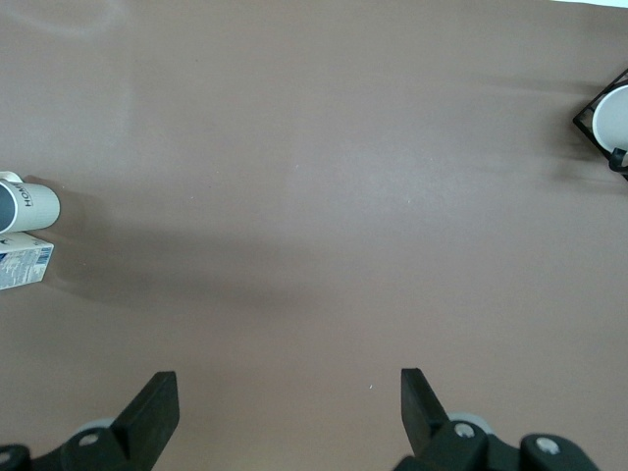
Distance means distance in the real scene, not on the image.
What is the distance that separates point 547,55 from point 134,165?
695mm

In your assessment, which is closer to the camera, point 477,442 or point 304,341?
point 477,442

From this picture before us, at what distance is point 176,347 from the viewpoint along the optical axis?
66.9 centimetres

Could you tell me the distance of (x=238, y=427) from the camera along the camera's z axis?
677mm

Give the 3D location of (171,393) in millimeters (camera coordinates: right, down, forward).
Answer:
(-55, 60, 143)

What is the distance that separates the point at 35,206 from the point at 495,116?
29.41 inches

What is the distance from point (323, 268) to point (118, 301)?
368 millimetres

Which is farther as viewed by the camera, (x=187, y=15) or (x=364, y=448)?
(x=364, y=448)

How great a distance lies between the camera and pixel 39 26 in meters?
0.630

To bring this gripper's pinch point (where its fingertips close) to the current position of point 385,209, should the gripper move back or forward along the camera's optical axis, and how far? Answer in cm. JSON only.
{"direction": "forward", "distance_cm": 46.4}

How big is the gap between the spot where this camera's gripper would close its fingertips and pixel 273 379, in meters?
0.540

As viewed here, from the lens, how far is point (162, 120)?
0.634m

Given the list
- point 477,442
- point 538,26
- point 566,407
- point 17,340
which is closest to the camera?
point 477,442

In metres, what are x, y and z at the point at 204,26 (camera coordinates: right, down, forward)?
(-0.183, -0.346, 0.617)

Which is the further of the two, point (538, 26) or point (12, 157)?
point (12, 157)

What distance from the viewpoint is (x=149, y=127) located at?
0.636 metres

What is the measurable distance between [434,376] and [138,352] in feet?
1.709

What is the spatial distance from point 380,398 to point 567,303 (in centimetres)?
35.3

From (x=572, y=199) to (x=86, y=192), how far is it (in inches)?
32.06

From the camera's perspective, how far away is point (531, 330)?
63.3 cm

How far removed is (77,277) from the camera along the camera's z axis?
0.667 m

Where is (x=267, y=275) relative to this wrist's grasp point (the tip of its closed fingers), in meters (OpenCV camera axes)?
(-0.073, 0.005, 0.485)

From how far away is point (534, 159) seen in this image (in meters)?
0.609

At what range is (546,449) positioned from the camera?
0.306 ft

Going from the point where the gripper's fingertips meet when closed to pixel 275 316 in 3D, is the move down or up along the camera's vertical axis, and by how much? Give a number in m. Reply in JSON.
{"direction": "down", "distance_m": 0.077}

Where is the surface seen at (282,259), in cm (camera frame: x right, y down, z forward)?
(-5.8, 3.8, 64.5)

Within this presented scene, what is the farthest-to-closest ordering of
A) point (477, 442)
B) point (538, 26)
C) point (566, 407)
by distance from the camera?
point (566, 407)
point (538, 26)
point (477, 442)
